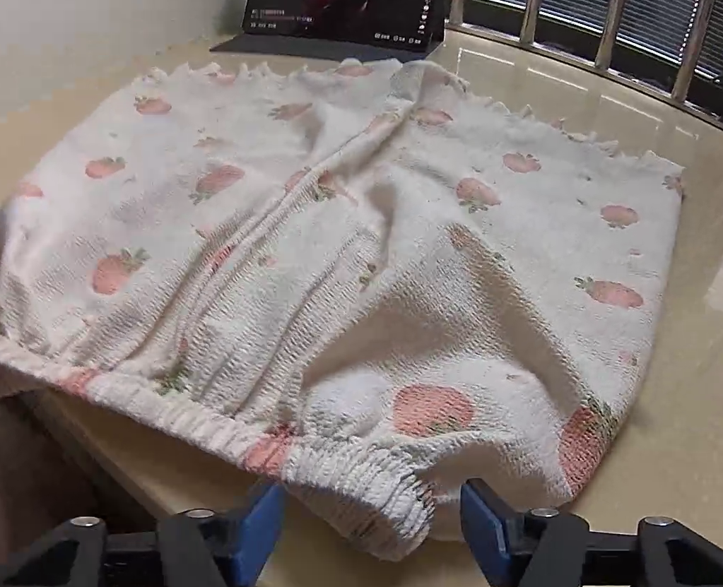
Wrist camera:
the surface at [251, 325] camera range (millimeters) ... 242
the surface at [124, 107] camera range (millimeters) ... 486
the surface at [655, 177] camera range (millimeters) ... 423
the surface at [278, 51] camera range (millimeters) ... 654
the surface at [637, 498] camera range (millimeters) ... 200
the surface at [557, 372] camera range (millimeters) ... 223
